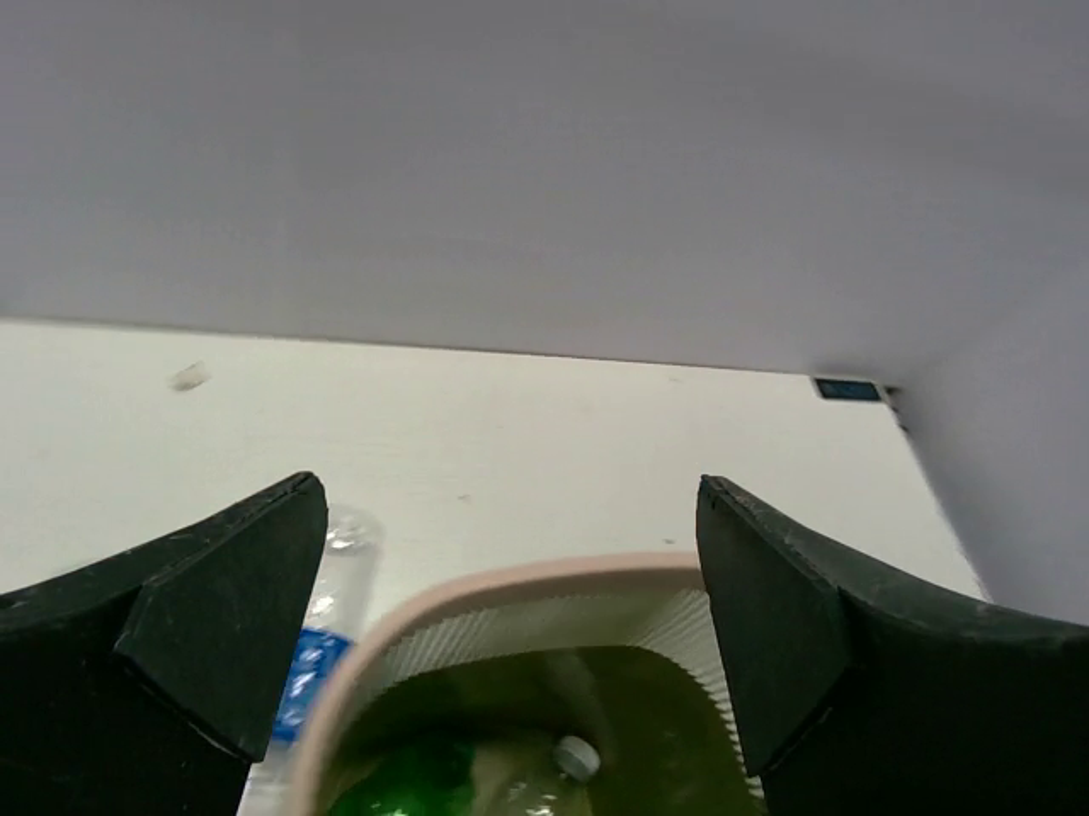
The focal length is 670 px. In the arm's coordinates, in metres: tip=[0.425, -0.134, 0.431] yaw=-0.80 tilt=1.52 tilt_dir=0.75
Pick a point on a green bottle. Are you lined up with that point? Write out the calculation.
Green bottle: pixel (421, 781)
Where the gripper would land if lowered vertically: (399, 659)
Error right in the image ≈ 0.060 m
Error up in the image ≈ -0.008 m
Image right, in the arm's axes = (cos(yaw), sin(yaw)) = (cos(-0.80), sin(-0.80)) = (0.697, -0.717)
Image up, in the arm's axes = (-sin(yaw), cos(yaw)) = (0.717, 0.697)
Move = error right × image right + error up × image up = 0.060 × (0.697, -0.717) + (-0.008) × (0.717, 0.697) = (0.036, -0.049) m
Target = tip + move = (0.425, -0.134) + (0.036, -0.049) = (0.461, -0.183) m
Length of the move = √(0.036² + (-0.049)²) = 0.061 m
Lined up (within 0.02 m)? 0.061 ≥ 0.02, so no
